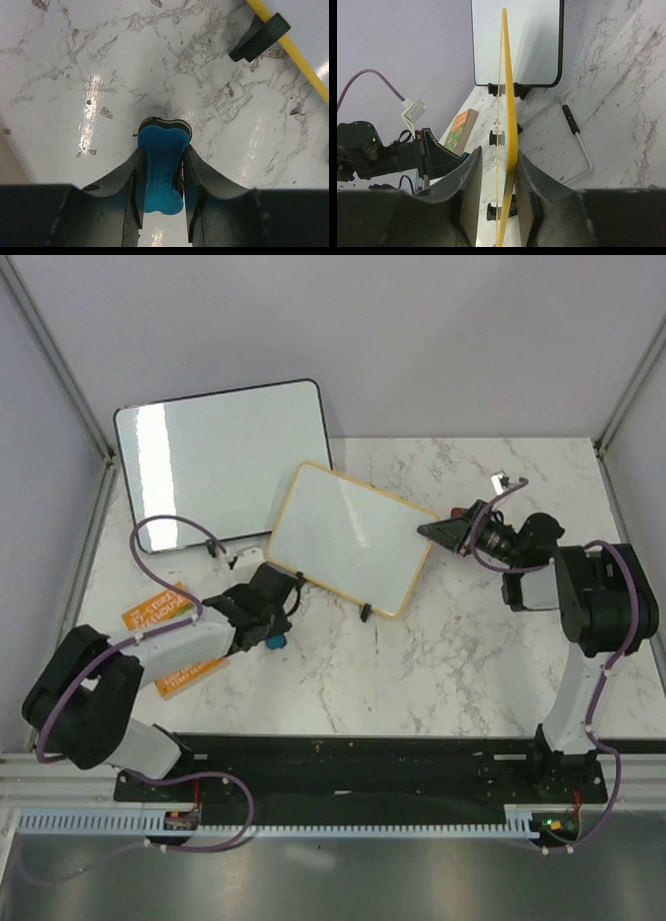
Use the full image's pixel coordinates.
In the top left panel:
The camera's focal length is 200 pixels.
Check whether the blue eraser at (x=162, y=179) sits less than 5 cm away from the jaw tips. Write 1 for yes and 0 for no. 1
